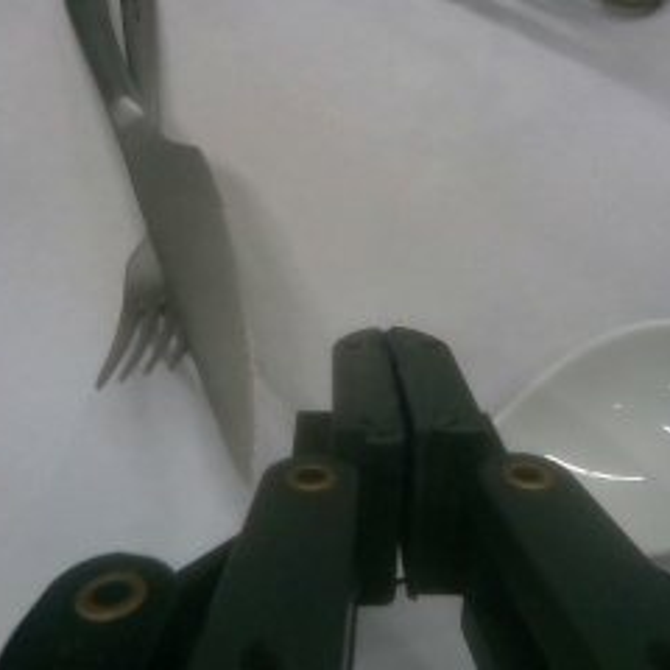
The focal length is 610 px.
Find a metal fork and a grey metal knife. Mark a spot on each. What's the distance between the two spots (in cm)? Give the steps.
Metal fork: pixel (149, 319), depth ≈ 15.6 cm
Grey metal knife: pixel (174, 185), depth ≈ 16.2 cm
Difference across the image ≈ 3.6 cm
Depth difference = 16.2 - 15.6 = 0.6 cm
Straight-line distance = sqrt(difference across the image^2 + depth difference^2) = sqrt(3.6^2 + 0.6^2) = 3.6 cm
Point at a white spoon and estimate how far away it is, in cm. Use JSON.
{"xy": [665, 411], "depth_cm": 11.4}
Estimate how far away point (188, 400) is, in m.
0.149
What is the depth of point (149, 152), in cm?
17.1
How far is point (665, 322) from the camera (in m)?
0.122
